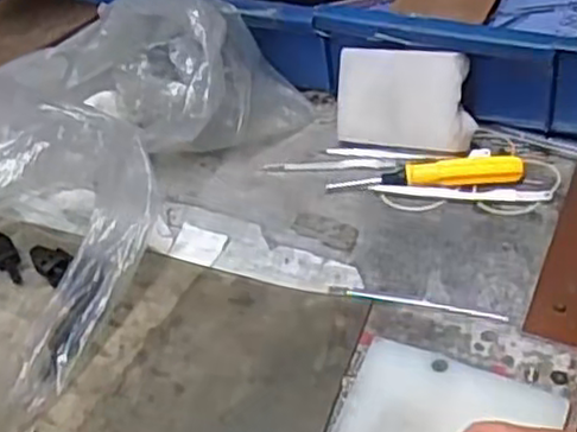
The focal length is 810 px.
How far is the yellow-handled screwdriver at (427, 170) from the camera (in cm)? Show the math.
Edge pixels: (329, 184), (524, 175)
Actual size parallel to the image plane ~ 12.0 cm
Size in the image = sqrt((524 - 329)**2 + (184 - 175)**2) = 195 px
Depth = focal length * actual size / size in the image = 810 * 12.0 / 195 = 49.8 cm
